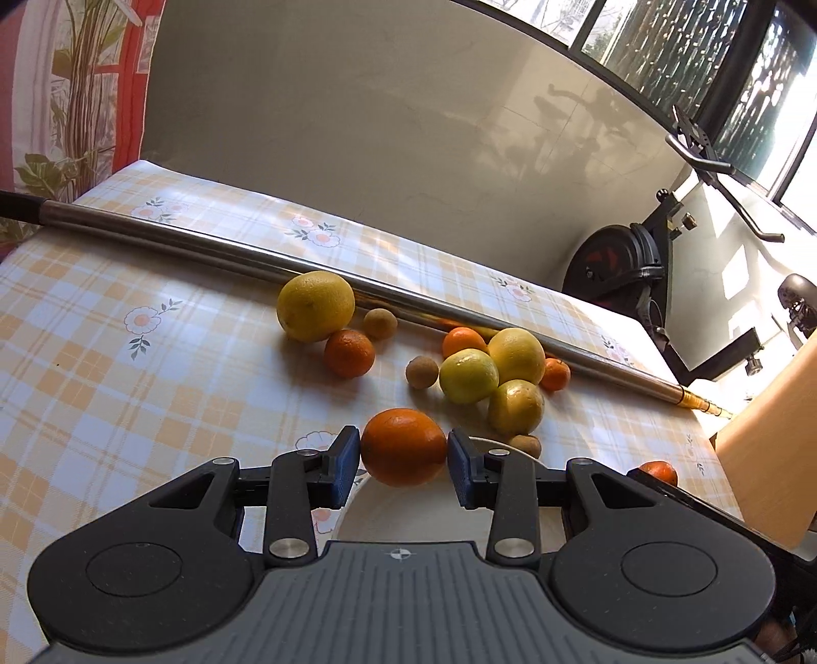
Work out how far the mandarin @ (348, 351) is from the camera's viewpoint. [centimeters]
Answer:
27.6 cm.
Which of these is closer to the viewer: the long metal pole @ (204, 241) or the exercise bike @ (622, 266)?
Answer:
That's the long metal pole.
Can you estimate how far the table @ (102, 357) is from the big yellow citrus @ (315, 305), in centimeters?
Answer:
Approximately 16.8 cm.
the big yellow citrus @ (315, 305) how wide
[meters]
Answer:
0.061 m
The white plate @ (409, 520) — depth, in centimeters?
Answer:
About 22.1 cm.
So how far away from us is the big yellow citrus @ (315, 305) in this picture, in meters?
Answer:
Maybe 0.270 m.
